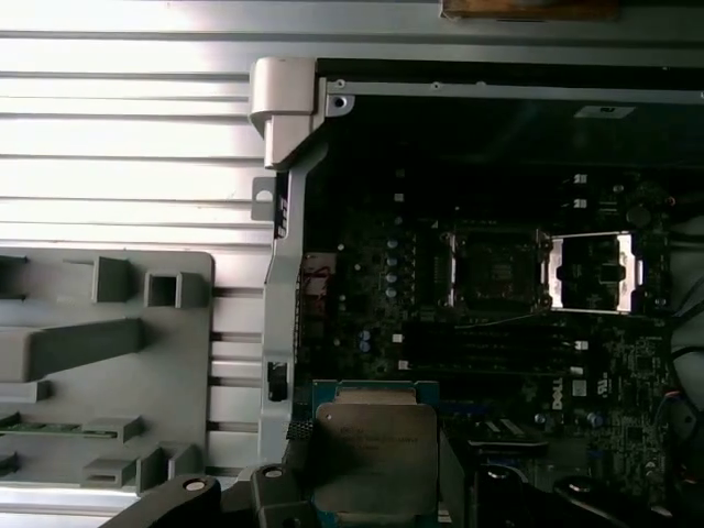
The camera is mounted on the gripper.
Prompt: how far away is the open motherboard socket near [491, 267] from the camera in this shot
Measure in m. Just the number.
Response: 0.365

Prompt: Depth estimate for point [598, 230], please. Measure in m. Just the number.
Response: 0.367

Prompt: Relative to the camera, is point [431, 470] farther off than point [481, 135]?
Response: No

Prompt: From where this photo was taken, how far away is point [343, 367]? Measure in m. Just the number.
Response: 0.366

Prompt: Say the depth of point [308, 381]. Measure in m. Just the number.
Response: 0.335

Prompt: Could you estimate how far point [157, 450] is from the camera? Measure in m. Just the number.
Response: 0.365

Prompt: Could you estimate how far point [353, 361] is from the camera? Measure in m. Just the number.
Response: 0.366

